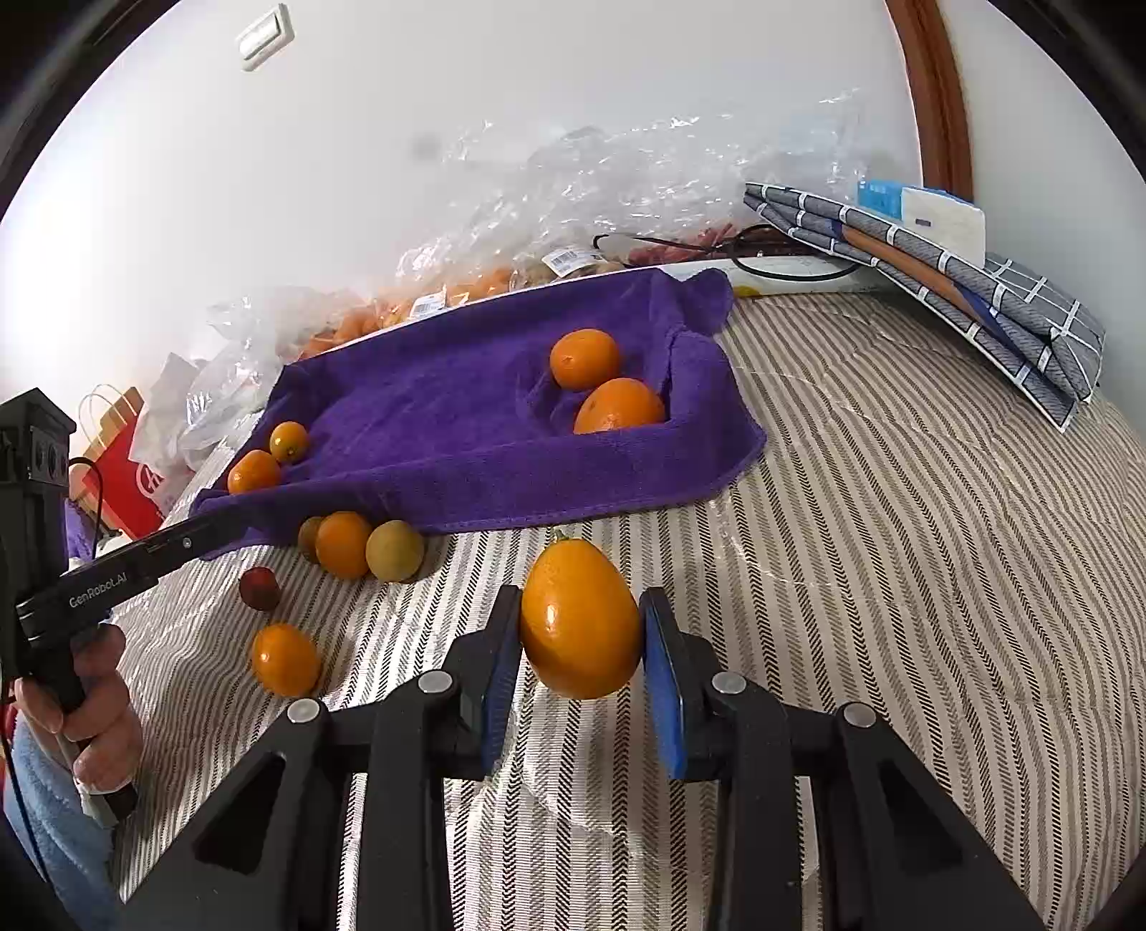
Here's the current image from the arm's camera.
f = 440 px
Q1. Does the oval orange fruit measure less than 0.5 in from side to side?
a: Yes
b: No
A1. b

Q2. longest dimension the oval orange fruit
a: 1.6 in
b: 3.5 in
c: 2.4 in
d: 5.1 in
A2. a

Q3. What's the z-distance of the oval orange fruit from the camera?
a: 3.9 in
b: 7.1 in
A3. a

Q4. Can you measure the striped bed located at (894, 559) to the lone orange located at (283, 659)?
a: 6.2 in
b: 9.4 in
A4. b

